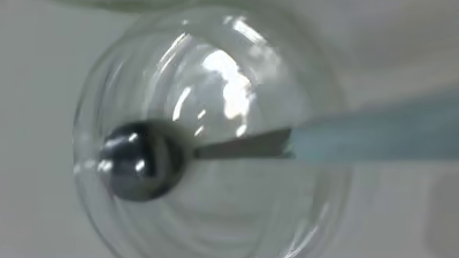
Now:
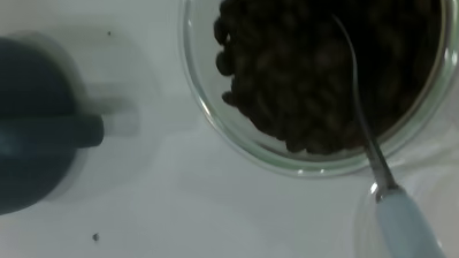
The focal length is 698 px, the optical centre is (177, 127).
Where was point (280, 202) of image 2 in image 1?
[89, 85]
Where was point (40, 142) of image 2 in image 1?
out of view
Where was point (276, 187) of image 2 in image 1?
[85, 67]
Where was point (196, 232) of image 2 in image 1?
[8, 132]
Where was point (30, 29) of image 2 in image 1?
out of view
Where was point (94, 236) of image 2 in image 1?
out of view
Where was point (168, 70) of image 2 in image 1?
out of view
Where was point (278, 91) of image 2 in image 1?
out of view
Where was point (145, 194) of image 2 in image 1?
out of view
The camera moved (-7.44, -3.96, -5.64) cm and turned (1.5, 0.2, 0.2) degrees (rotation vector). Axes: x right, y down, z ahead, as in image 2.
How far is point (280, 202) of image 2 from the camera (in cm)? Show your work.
In image 1: (89, 85)
Lens distortion: small
Without the rotation = (89, 85) rotated by (-1.5, -0.2, -0.2) degrees = (87, 104)
Disparity in x = 87 - 280 = -193 px
Pixels from centre = 87 - 177 = -90 px
Depth = (focal length * move right - pixels from centre * move ahead) / disparity = (698 * (-7.44) - (-90) * (-5.64)) / (-193) = (-5193.12 - 507.6) / (-193) = -5700.72 / (-193) = 29.5 cm
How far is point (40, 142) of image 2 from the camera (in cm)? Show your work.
In image 1: out of view, so can't triangulate
Estimated depth ≈ 30.1 cm
